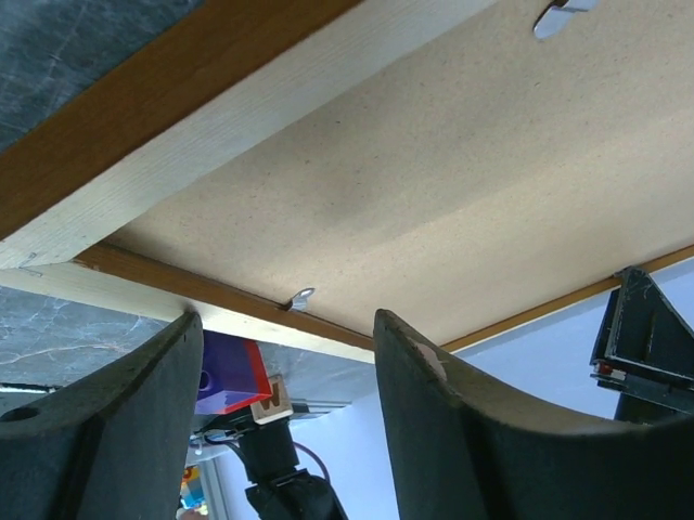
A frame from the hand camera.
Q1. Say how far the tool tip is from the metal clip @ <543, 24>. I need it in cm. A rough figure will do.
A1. 10

